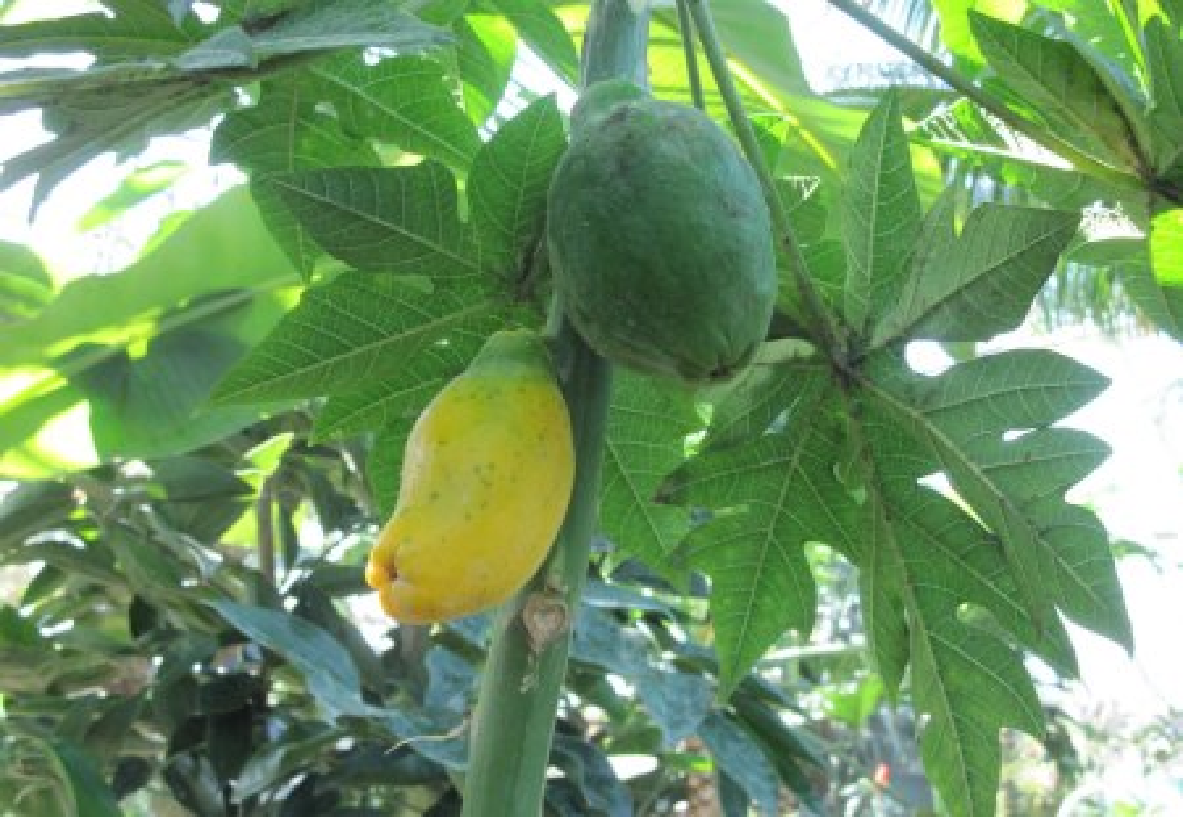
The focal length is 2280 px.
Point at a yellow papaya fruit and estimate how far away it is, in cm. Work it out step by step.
Position in the image: (477, 487)
Endpoints: (421, 621), (540, 340)
Span in the image = sqrt((540 - 421)^2 + (621 - 340)^2) = 305 px
True span ≈ 16.0 cm
Distance from the camera = focal length * true span / span in the image = 2280 * 16.0 / 305 = 119.6 cm
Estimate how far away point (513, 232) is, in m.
1.394
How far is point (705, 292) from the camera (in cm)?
121.4
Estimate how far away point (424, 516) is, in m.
1.190
